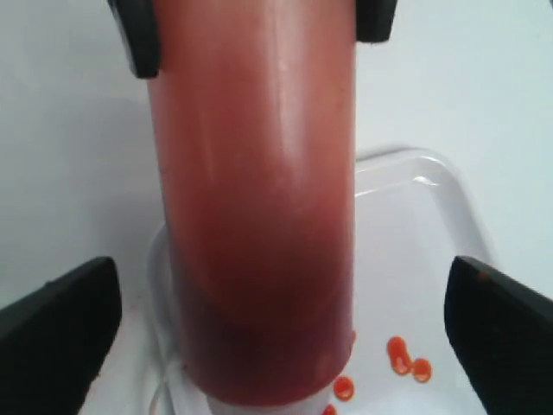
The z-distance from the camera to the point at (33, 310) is 9 centimetres.
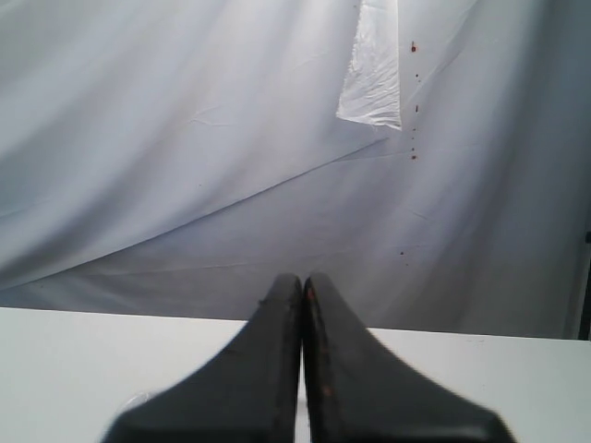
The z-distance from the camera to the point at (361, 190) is 107 centimetres.
